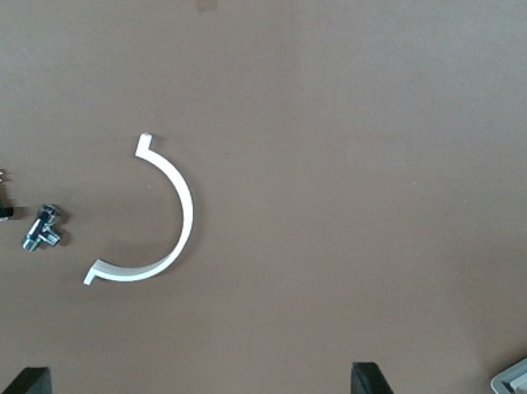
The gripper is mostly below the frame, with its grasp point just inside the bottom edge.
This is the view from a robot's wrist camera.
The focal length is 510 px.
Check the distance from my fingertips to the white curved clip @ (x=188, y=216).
42.6 centimeters.

